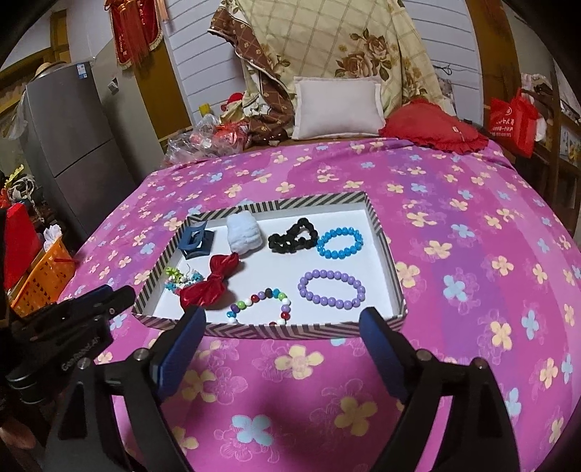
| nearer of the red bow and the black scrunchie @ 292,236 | the red bow |
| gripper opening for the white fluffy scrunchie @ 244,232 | 50 mm |
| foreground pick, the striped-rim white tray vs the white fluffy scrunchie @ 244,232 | the striped-rim white tray |
